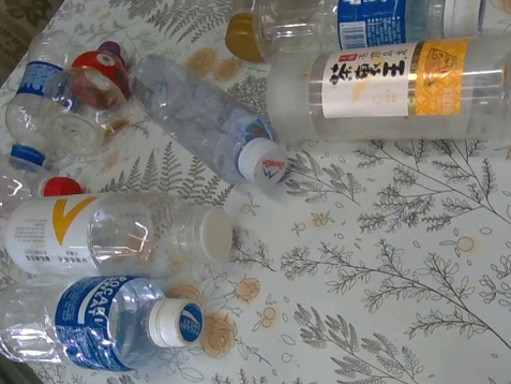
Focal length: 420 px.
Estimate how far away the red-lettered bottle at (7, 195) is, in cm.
42.7
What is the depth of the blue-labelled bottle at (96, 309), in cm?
27.2
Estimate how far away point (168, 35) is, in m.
0.46
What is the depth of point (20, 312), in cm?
29.1
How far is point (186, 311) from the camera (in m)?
0.26
